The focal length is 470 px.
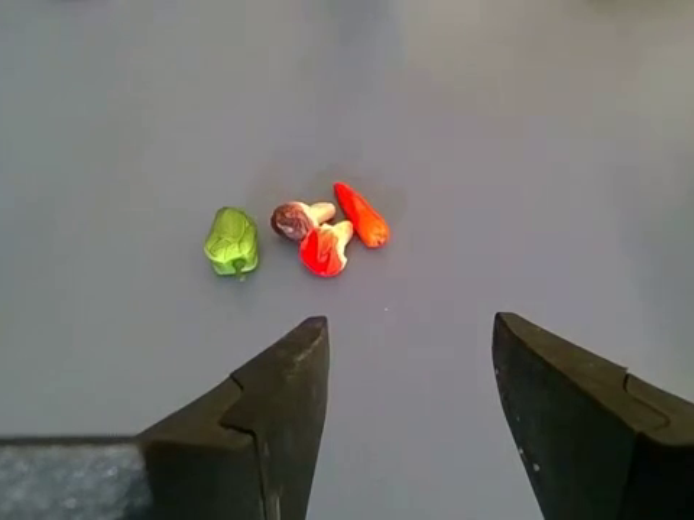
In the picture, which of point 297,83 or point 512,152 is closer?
point 512,152

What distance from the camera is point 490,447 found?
20.0 cm

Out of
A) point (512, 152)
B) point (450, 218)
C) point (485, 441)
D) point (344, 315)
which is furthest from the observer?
point (512, 152)

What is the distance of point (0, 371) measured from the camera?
23.2 cm

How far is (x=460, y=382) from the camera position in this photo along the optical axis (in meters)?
0.22

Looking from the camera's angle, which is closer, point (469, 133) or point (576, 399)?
point (576, 399)

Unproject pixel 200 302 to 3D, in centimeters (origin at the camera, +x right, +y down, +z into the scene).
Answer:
(-7.7, 2.2, 24.9)

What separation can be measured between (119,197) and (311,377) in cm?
25.9

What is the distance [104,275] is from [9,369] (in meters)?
0.06

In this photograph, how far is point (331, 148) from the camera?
314 millimetres

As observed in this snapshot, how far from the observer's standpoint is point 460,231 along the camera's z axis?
0.879 ft

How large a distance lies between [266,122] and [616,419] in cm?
31.1

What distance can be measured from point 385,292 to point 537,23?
0.977 ft

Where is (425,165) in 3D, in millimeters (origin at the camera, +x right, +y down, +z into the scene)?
(51, -61, 301)

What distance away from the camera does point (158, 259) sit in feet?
0.88

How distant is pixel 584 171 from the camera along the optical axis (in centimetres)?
29.2

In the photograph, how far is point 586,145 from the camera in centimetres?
30.5
